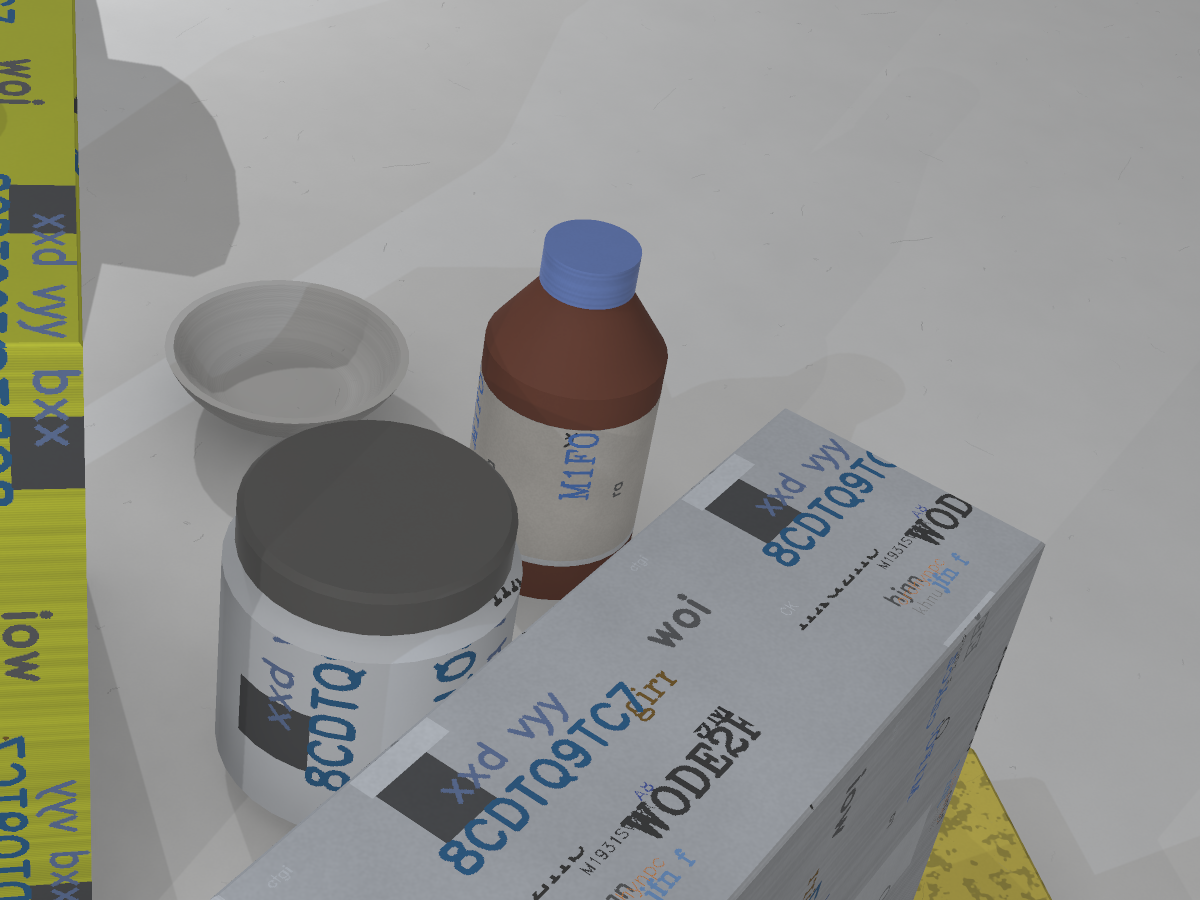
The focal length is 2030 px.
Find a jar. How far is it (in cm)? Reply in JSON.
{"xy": [355, 601], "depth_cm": 52.1}
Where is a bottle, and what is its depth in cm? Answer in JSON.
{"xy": [572, 403], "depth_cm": 61.8}
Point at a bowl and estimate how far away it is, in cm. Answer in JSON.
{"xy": [286, 355], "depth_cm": 74.5}
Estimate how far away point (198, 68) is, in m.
0.908
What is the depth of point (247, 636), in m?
0.543
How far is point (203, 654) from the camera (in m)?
0.627
